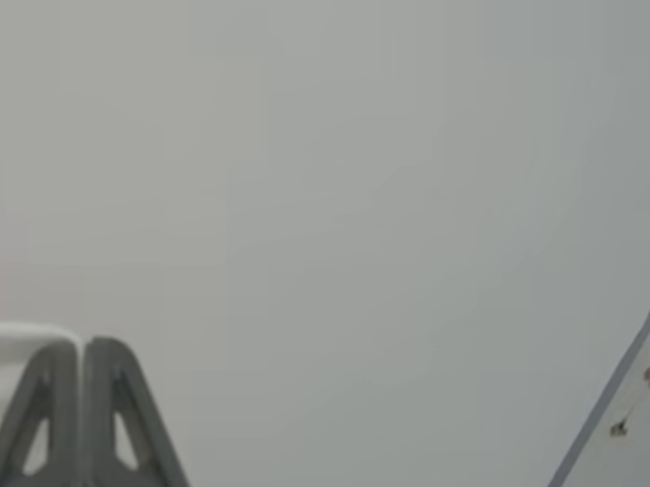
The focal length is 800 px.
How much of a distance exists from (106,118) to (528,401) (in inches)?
9.43

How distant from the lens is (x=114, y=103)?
0.932 feet

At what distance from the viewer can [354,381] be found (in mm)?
375

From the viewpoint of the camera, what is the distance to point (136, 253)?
0.31 meters

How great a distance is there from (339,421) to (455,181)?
118 mm

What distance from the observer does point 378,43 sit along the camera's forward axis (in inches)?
12.19

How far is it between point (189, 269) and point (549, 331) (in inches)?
6.50

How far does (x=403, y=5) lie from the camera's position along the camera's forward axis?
307 mm

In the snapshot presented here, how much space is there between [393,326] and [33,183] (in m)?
0.17

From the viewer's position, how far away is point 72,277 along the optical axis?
1.009 feet

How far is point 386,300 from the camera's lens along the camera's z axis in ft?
1.19

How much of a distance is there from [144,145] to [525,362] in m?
0.20

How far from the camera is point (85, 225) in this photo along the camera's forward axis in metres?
0.30

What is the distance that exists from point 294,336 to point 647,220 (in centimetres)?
15.6

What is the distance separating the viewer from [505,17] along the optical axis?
322mm

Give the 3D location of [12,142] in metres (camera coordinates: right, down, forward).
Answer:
(-0.111, -0.037, 0.276)

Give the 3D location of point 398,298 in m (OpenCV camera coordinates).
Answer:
(0.028, 0.023, 0.363)

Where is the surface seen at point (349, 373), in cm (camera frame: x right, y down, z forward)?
(0.9, 5.7, 37.2)
